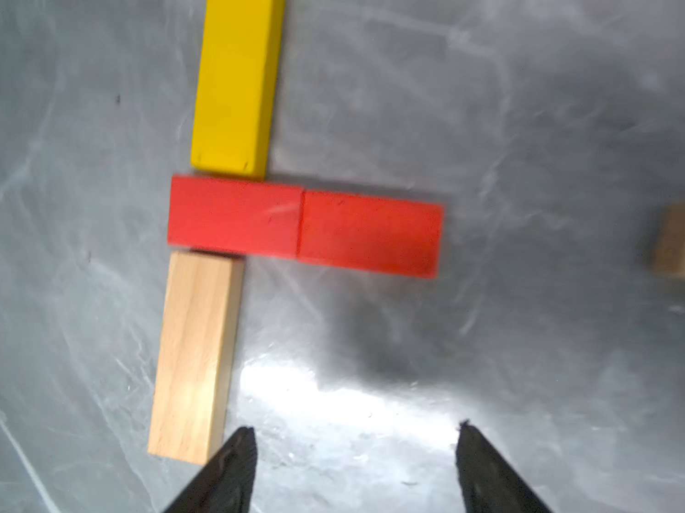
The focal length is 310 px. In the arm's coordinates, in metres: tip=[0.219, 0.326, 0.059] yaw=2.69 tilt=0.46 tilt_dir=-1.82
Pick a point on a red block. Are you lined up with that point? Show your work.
Red block: pixel (235, 217)
Where the gripper would land: (355, 381)
Offset right in the image ≈ -0.052 m
Offset up in the image ≈ 0.071 m
Image right, in the arm's axes = (cos(yaw), sin(yaw)) = (cos(2.69), sin(2.69)) = (-0.900, 0.436)
Image up, in the arm's axes = (-sin(yaw), cos(yaw)) = (-0.436, -0.900)
Move = offset right × image right + offset up × image up = -0.052 × (-0.900, 0.436) + 0.071 × (-0.436, -0.900) = (0.016, -0.087) m
Target = tip + move = (0.219, 0.326) + (0.016, -0.087) = (0.235, 0.239) m
Distance to move = √(0.016² + (-0.087)²) = 0.088 m
Lined up (within 0.02 m)? 0.088 ≥ 0.02, so no
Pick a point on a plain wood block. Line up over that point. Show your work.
Plain wood block: pixel (194, 356)
Where the gripper would land: (355, 381)
Offset right in the image ≈ -0.073 m
Offset up in the image ≈ 0.013 m
Image right, in the arm's axes = (cos(yaw), sin(yaw)) = (cos(2.69), sin(2.69)) = (-0.900, 0.436)
Image up, in the arm's axes = (-sin(yaw), cos(yaw)) = (-0.436, -0.900)
Move = offset right × image right + offset up × image up = -0.073 × (-0.900, 0.436) + 0.013 × (-0.436, -0.900) = (0.060, -0.044) m
Target = tip + move = (0.219, 0.326) + (0.060, -0.044) = (0.279, 0.282) m
Distance to move = √(0.060² + (-0.044)²) = 0.074 m
Lined up to begin with (within 0.02 m)? 0.074 ≥ 0.02, so no
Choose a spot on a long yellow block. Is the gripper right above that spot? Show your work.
Long yellow block: pixel (235, 85)
Where the gripper would land: (355, 381)
Offset right in the image ≈ -0.053 m
Offset up in the image ≈ 0.125 m
Image right, in the arm's axes = (cos(yaw), sin(yaw)) = (cos(2.69), sin(2.69)) = (-0.900, 0.436)
Image up, in the arm's axes = (-sin(yaw), cos(yaw)) = (-0.436, -0.900)
Move = offset right × image right + offset up × image up = -0.053 × (-0.900, 0.436) + 0.125 × (-0.436, -0.900) = (-0.007, -0.136) m
Target = tip + move = (0.219, 0.326) + (-0.007, -0.136) = (0.212, 0.190) m
Distance to move = √((-0.007)² + (-0.136)²) = 0.136 m
Lined up (within 0.02 m)? 0.136 ≥ 0.02, so no
